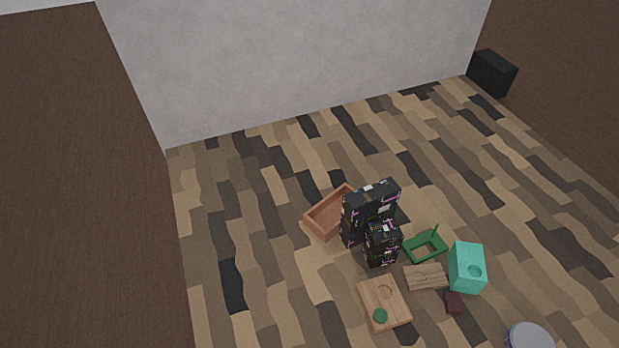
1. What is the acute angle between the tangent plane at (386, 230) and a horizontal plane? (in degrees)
0°
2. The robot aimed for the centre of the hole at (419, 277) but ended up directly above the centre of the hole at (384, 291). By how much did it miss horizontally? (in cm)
9.2 centimeters
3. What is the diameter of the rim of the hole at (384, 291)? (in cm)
3.4 centimeters
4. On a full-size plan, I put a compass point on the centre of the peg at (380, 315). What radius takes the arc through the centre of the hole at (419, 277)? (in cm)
13.4 centimeters
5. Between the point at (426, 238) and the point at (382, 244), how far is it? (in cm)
17.1 centimeters
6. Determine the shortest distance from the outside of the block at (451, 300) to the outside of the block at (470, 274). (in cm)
1.1 centimeters
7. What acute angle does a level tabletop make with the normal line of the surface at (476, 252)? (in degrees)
90°
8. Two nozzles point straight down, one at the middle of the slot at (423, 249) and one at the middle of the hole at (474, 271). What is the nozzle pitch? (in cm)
11.3 centimeters
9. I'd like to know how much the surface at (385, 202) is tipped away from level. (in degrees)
90°
